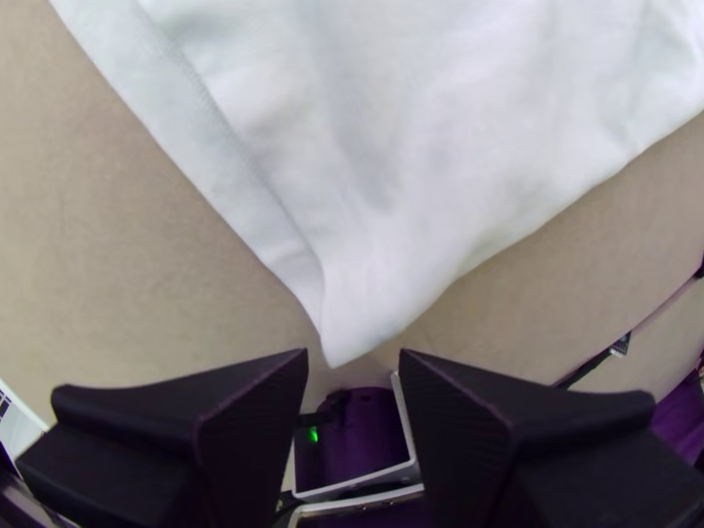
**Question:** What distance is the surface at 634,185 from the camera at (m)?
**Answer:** Depth: 0.134 metres.

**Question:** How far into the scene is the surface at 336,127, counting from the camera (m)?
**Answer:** Around 0.110 metres.

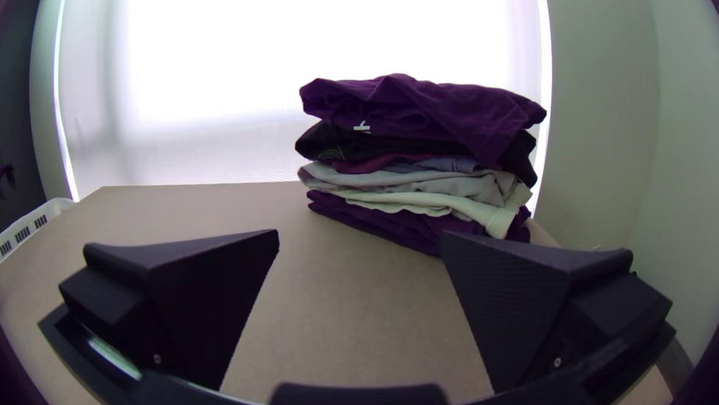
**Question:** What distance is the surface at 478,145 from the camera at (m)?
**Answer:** Depth: 0.221 metres.

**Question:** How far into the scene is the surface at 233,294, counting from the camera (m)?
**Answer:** Around 0.072 metres.

